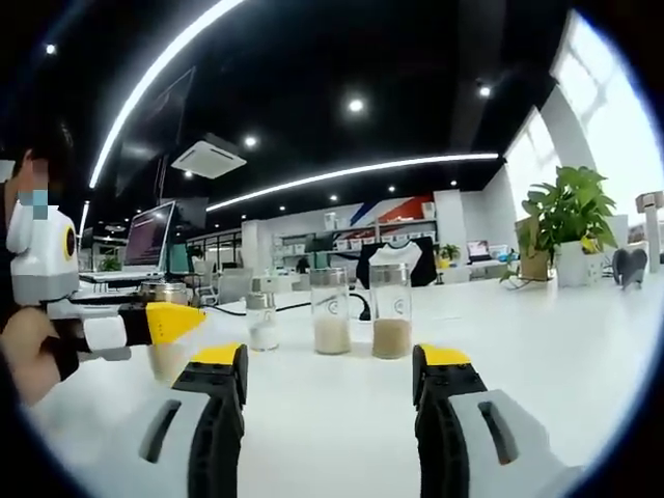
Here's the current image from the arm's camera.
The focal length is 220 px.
The depth gap between the bottle @ (166,295) and the farther small shaker @ (263,322) is seventeen centimetres.
Weighing the spot at pixel (350,91) against the spot at pixel (442,202) for camera distance, the nearer is the spot at pixel (350,91).
From where the picture was taken, the spot at pixel (469,144) is about three hundred four centimetres away.
The distance separating the spot at pixel (350,91) and the bottle @ (166,295) is roughly two hundred seventy-six centimetres.
The spot at pixel (223,231) lies at roughly five hundred forty-two centimetres from the camera.
Looking through the camera, the spot at pixel (288,148) is about three hundred twenty-six centimetres away.
The 3D distance between the spot at pixel (469,144) and the small shaker @ (263,322) comes to four hundred twenty-seven centimetres.
